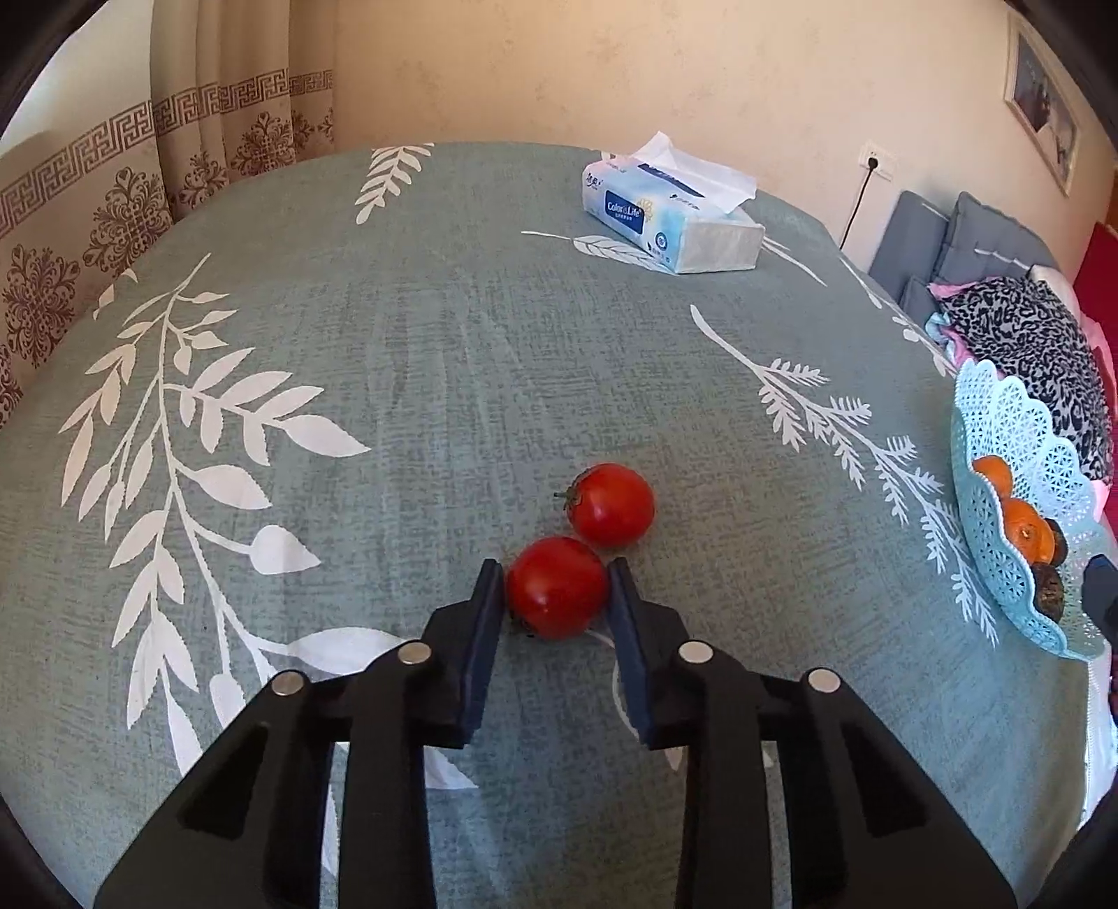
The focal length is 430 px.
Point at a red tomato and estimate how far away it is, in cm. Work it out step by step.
Location: (557, 582)
Endpoints: (527, 624), (588, 547)
Size in pixels = √((588 − 527)² + (624 − 547)²) = 98 px
Physical size ≈ 2.7 cm
Distance from the camera = focal length × physical size / size in pixels = 430 × 2.7 / 98 = 11.8 cm
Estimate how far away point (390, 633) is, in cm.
11.3
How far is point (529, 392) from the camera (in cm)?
18.0
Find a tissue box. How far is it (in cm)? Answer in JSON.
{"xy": [650, 206], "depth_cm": 24.9}
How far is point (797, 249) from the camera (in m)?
0.352
